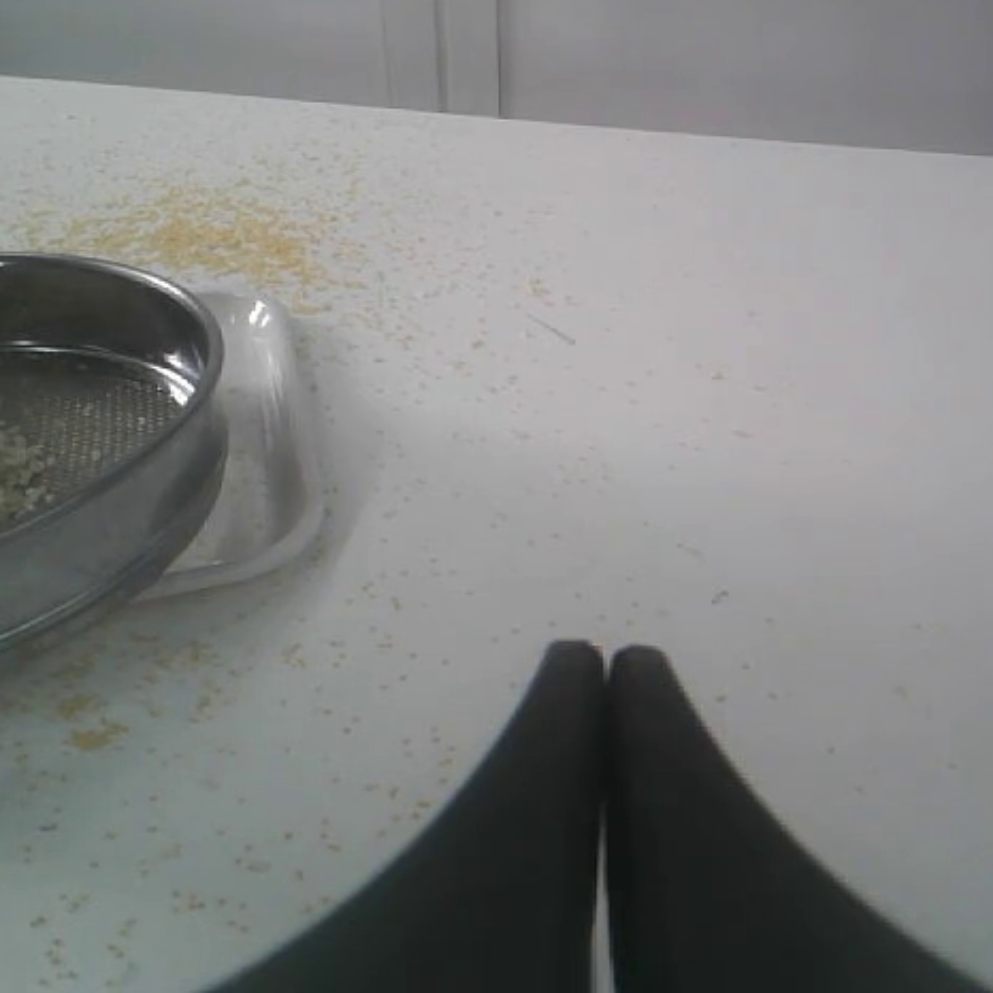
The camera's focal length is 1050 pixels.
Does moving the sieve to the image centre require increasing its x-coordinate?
yes
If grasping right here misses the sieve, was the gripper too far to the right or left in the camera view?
right
